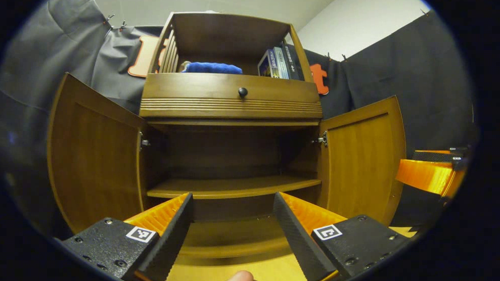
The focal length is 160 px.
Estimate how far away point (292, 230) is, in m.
0.08
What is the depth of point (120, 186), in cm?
24.7
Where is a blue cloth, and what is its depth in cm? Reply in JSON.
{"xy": [195, 67], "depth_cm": 45.5}
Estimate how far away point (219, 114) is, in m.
0.40
